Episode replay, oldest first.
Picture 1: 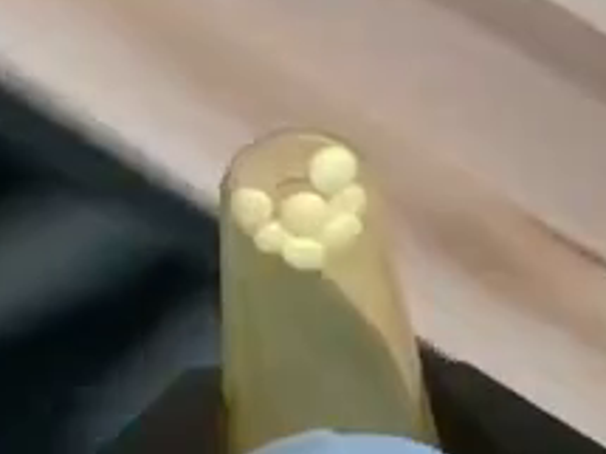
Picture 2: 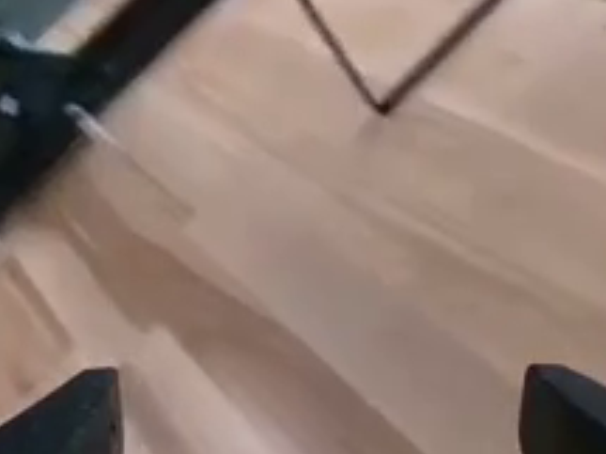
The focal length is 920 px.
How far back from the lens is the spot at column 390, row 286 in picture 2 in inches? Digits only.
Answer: 16.3
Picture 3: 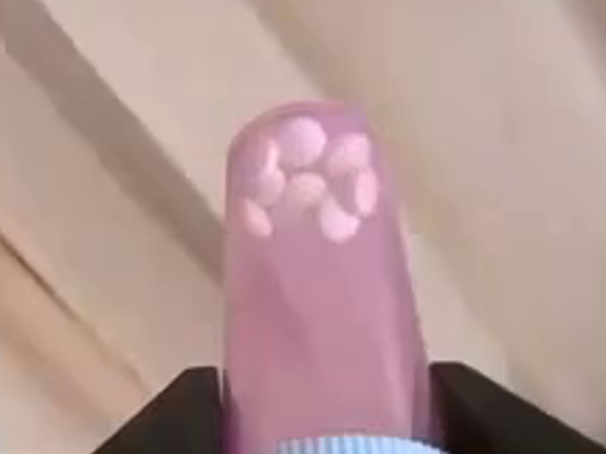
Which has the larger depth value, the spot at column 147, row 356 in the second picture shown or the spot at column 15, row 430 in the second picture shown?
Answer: spot at column 147, row 356 in the second picture shown
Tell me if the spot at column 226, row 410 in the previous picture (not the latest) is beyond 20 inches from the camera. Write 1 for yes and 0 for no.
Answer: 0
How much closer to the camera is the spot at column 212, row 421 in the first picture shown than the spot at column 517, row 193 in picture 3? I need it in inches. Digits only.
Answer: 4.8
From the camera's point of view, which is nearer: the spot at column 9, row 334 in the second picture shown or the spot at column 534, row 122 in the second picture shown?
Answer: spot at column 534, row 122 in the second picture shown
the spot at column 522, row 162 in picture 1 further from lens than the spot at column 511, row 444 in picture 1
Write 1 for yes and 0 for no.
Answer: 1
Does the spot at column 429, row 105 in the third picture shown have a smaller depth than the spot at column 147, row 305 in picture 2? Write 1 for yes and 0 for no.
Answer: 1
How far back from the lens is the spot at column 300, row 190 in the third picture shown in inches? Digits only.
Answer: 4.0
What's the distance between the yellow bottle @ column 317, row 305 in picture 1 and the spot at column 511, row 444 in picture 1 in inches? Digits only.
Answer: 1.0
